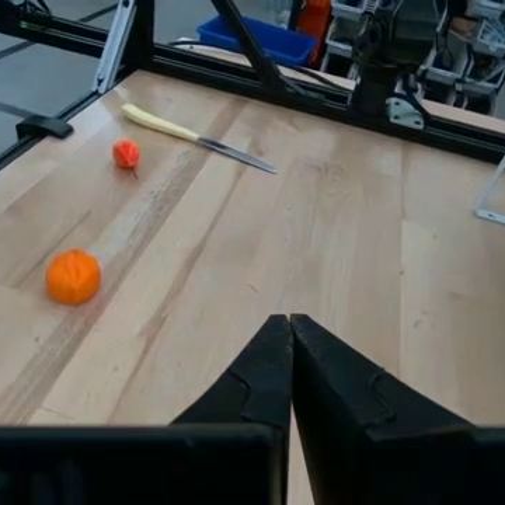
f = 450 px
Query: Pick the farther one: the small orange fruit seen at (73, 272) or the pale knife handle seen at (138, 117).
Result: the pale knife handle
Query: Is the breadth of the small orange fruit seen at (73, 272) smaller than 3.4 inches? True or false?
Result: true
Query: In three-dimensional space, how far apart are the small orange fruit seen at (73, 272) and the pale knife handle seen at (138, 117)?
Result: 29.6 centimetres
